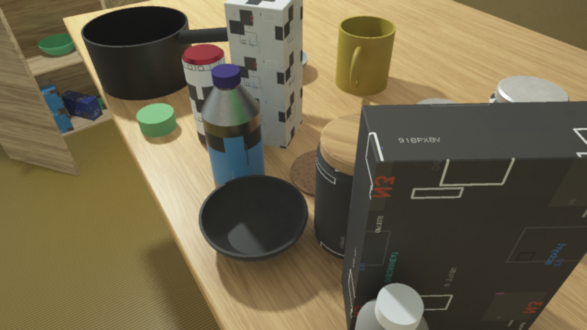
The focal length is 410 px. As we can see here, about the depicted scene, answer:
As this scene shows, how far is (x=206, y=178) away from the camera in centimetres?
53.0

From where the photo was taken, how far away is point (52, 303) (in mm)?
1192

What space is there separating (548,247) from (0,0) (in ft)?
6.583

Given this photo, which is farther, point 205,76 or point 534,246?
point 205,76

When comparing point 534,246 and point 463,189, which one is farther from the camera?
point 534,246

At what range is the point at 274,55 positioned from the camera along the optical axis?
0.484 m

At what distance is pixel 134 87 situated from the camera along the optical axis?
656 mm

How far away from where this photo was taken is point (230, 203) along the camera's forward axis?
18.69 inches

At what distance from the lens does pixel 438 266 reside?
0.298m

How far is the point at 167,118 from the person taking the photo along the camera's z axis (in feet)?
1.939

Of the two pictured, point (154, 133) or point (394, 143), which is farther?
point (154, 133)

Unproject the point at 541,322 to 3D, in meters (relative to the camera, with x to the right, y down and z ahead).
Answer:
(0.229, 0.146, 0.377)

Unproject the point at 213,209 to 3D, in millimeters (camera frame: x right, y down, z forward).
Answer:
(-90, 50, 458)

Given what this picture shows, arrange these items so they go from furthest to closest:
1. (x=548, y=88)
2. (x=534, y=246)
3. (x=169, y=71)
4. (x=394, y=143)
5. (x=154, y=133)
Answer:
1. (x=169, y=71)
2. (x=154, y=133)
3. (x=548, y=88)
4. (x=534, y=246)
5. (x=394, y=143)

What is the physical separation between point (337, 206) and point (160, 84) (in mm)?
422

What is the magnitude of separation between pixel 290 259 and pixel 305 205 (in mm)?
59

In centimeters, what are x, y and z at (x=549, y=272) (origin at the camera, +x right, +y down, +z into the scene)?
(19.2, 8.0, 30.6)

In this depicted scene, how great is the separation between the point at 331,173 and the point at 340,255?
0.346 feet

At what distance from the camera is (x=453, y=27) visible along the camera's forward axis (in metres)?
0.882

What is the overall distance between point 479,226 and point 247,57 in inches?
13.27

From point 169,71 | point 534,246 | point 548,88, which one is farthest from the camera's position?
point 169,71

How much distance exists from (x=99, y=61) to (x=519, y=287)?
2.074 feet

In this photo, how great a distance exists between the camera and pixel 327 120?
2.052 ft
